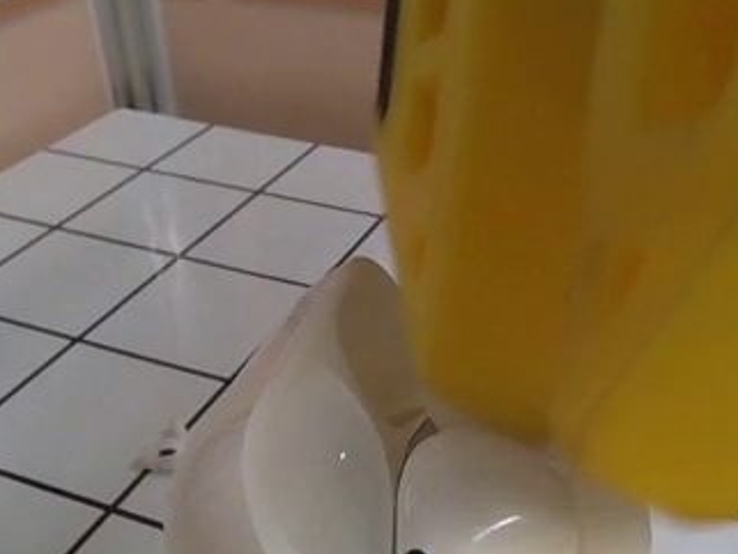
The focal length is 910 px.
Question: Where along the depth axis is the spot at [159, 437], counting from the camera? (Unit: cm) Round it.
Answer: about 45 centimeters

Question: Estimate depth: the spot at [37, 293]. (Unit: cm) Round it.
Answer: about 57 centimeters

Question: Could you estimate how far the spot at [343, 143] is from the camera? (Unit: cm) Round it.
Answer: about 81 centimeters

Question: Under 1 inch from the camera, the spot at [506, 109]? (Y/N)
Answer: N

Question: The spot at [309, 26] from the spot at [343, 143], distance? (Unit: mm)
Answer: about 102 millimeters

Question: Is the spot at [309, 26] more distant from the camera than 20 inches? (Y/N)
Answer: Y

